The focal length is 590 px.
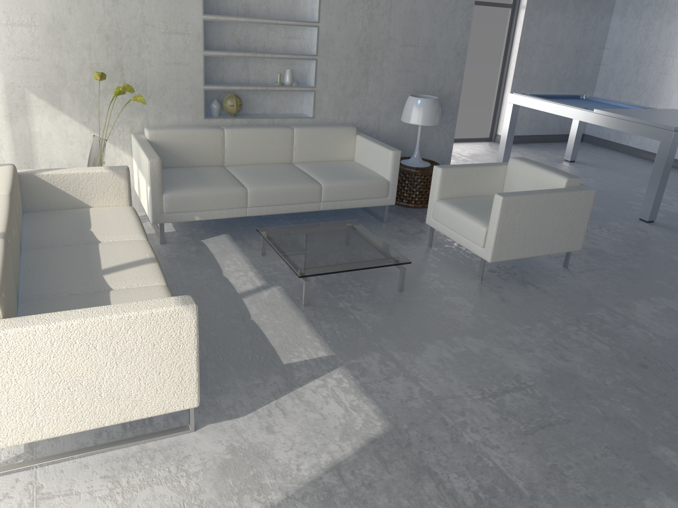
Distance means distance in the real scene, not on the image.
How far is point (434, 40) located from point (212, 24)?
1.94 m

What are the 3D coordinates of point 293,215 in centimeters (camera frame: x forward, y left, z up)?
(472, 36, 31)

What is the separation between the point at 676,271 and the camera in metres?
4.23

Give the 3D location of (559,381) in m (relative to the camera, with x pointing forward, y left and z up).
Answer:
(2.82, -1.06, -0.61)

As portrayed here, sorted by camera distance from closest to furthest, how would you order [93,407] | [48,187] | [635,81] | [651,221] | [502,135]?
1. [93,407]
2. [48,187]
3. [651,221]
4. [502,135]
5. [635,81]

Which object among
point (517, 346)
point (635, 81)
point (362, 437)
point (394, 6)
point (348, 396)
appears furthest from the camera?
point (635, 81)

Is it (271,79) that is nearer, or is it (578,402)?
(578,402)

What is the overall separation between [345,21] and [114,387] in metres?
3.73

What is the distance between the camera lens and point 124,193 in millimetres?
3547

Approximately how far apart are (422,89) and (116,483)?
4300 mm

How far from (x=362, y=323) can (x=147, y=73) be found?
2.54 meters

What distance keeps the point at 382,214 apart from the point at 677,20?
515 centimetres

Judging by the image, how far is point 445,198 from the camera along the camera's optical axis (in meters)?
4.19

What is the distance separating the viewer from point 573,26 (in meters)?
7.84

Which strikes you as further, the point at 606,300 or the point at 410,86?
the point at 410,86

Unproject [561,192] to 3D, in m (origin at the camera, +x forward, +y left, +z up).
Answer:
(3.74, -1.42, 0.39)

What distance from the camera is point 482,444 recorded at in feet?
7.74

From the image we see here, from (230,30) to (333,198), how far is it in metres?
1.60

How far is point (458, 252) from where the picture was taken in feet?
14.0

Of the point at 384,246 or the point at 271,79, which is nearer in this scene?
the point at 384,246

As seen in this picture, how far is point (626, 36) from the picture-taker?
790 cm

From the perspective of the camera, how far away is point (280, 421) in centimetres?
240

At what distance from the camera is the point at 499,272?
3981mm
